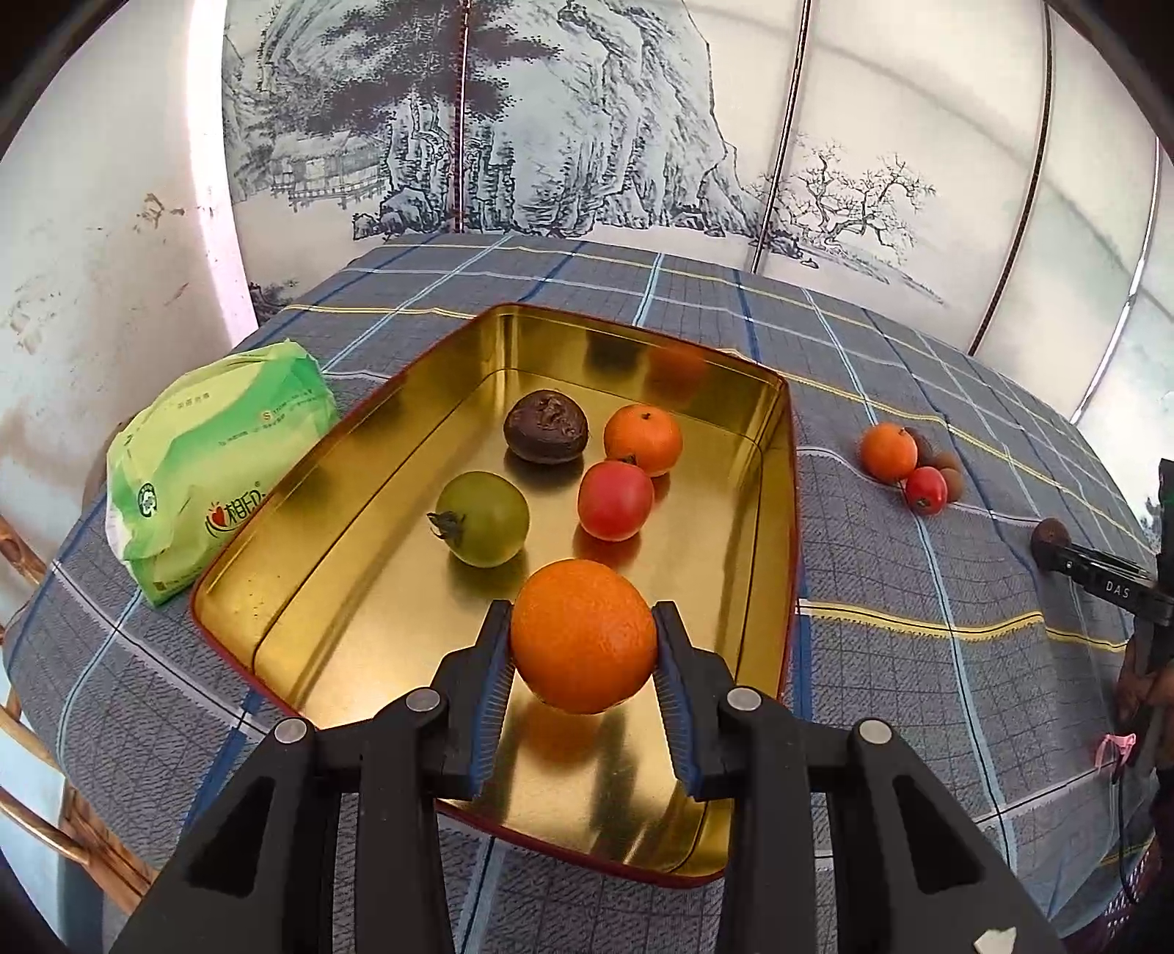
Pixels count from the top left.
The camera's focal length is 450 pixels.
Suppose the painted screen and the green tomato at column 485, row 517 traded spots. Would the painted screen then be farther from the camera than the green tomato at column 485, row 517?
No
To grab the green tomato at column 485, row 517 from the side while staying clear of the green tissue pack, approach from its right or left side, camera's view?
Right
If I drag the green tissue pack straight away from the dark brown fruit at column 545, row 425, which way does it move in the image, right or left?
Left
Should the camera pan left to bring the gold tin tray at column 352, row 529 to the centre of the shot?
Yes
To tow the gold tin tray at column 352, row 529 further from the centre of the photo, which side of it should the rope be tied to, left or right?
Left
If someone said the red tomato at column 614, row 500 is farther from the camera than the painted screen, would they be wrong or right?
Wrong
